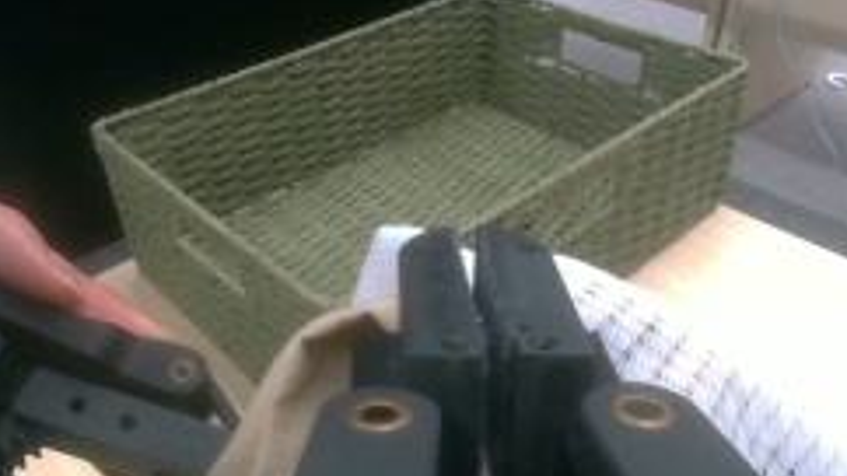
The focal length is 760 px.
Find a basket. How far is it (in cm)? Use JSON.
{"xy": [498, 110], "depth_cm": 70.9}
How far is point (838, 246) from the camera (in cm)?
149.8
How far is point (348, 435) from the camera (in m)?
0.066
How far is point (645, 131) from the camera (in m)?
0.460
